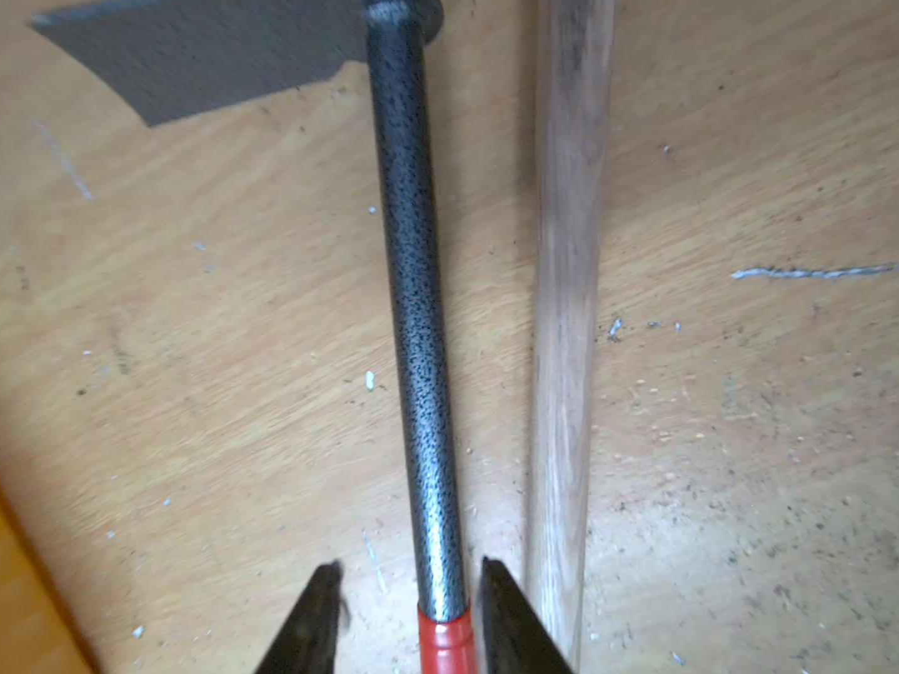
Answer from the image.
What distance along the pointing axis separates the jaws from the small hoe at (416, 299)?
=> about 9.3 cm
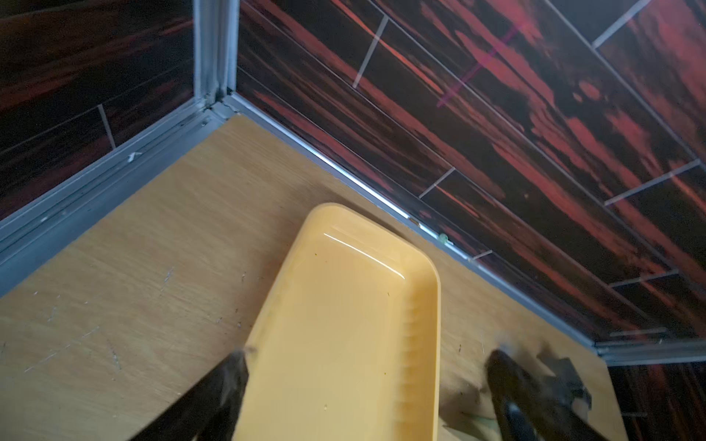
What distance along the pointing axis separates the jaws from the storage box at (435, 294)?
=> about 25.5 cm
